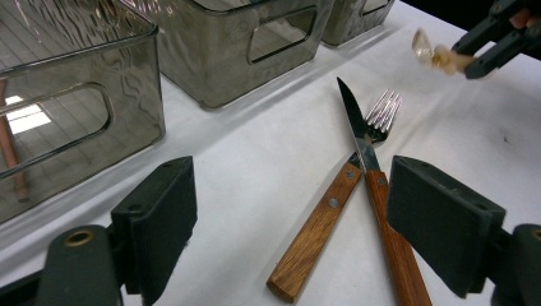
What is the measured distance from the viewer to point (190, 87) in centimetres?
21.1

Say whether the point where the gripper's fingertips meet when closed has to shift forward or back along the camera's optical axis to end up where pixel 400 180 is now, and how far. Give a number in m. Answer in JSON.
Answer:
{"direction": "back", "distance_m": 0.023}

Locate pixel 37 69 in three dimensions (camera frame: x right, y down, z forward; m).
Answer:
(-0.087, -0.032, 0.103)

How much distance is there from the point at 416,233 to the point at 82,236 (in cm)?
9.1

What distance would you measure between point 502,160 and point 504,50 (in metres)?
0.096

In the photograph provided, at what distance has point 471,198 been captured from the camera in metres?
0.069

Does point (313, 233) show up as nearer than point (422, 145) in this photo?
Yes

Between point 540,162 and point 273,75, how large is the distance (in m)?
0.260

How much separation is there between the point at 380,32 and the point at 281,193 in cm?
31.4

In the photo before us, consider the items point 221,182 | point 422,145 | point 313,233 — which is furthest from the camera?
point 422,145

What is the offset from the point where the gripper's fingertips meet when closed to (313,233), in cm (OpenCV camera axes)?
(1.4, 3.7, 4.0)

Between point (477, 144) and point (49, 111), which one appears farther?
point (477, 144)

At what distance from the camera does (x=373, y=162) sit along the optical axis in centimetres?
19.8

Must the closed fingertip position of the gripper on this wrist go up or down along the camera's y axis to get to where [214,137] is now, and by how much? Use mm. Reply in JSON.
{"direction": "up", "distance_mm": 19}

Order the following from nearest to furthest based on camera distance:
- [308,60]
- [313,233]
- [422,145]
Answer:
[313,233] < [422,145] < [308,60]

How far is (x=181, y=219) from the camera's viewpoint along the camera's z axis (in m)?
0.083

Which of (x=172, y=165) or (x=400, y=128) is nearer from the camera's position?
(x=172, y=165)

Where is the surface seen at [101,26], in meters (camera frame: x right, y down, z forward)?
(-0.109, -0.082, 0.177)

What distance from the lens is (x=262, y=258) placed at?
0.150 m

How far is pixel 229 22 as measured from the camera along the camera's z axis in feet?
0.543

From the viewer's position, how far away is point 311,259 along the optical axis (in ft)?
0.475

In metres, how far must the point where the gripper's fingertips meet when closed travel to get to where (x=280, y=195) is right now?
0.068

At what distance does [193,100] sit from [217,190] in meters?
0.086

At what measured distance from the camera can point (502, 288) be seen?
0.202ft

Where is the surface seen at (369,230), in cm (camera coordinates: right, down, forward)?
(6.2, 4.8, 17.4)

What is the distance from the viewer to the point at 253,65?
0.705 ft

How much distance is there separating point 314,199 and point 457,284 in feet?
0.366
